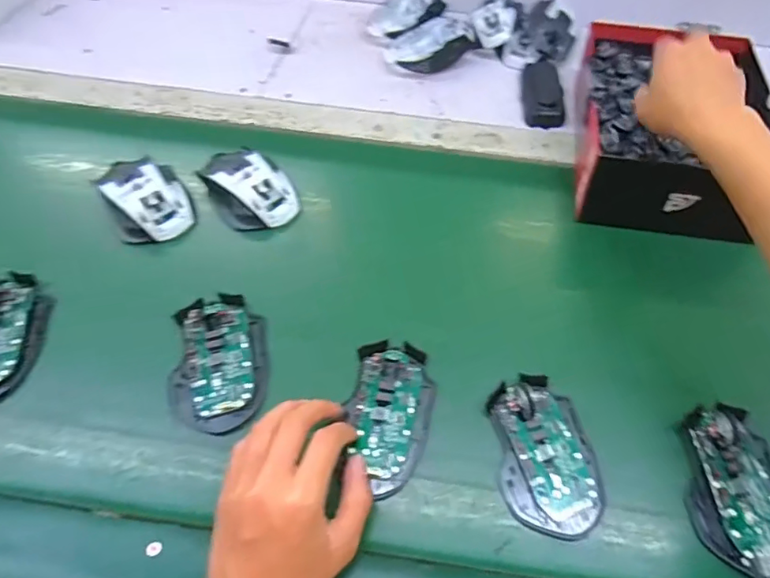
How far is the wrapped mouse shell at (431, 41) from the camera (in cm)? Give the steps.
Edges: (393, 68), (472, 26)
Actual size ≈ 11.9 cm
Size in the image = √((472 - 393)² + (68 - 26)²) = 89 px
Focal length ≈ 520 px
Depth = focal length · actual size / size in the image = 520 · 11.9 / 89 = 69.5 cm
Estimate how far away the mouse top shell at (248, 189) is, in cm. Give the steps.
Edges: (229, 151), (272, 229)
Actual size ≈ 9.1 cm
Size in the image = √((272 - 229)² + (229 - 151)²) = 89 px
Depth = focal length · actual size / size in the image = 520 · 9.1 / 89 = 53.2 cm
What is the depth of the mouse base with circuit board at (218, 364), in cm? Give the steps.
Edges: (220, 292), (220, 435)
Actual size ≈ 11.7 cm
Size in the image = 435 - 292 = 143 px
Depth = focal length · actual size / size in the image = 520 · 11.7 / 143 = 42.5 cm
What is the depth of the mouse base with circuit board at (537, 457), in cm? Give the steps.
Edges: (522, 373), (567, 540)
Actual size ≈ 13.0 cm
Size in the image = √((567 - 522)² + (540 - 373)²) = 173 px
Depth = focal length · actual size / size in the image = 520 · 13.0 / 173 = 39.1 cm
